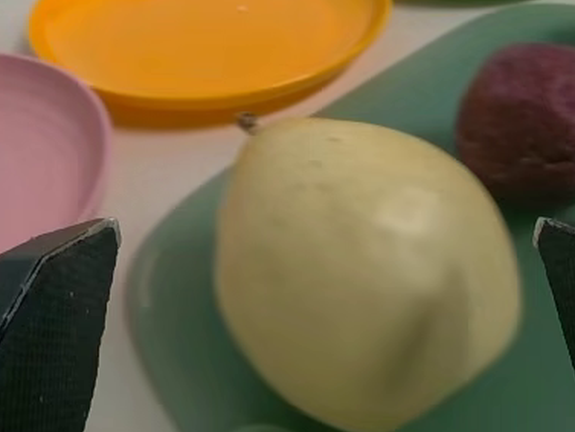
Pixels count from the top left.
Tell me how wide the pear at pixel (369, 280) is. Use mm. Number only.
73

